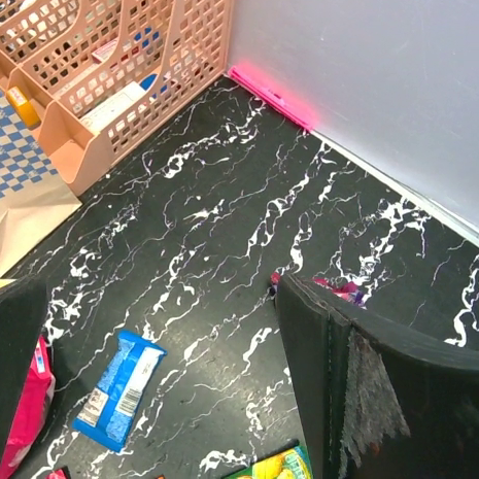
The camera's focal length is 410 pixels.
> Relative to the gripper, is the small blue bar on the left?
yes
> What's the forward offset of the small blue bar from the fingertips along the tool axis? Write numbers in words.
eight centimetres
